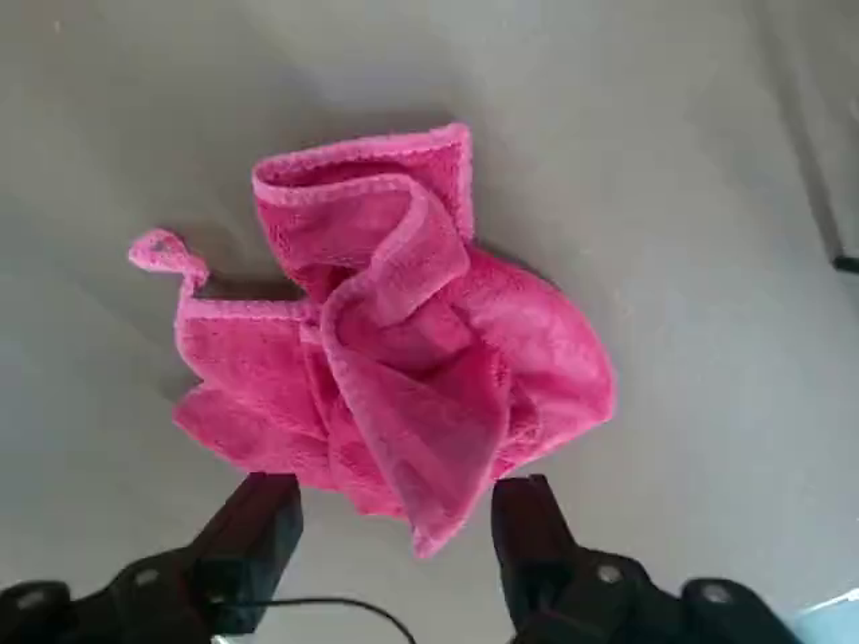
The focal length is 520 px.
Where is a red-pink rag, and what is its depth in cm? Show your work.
Pixel: (431, 368)
Edges: (255, 168), (469, 512)
Span in pixels = √((469 − 255)² + (512 − 168)²) = 405 px
Actual span ≈ 12.5 cm
Distance = focal length × actual span / span in pixels = 520 × 12.5 / 405 = 16.0 cm
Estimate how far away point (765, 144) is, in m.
0.17
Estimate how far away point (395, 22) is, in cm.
14.6
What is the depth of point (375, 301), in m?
0.16
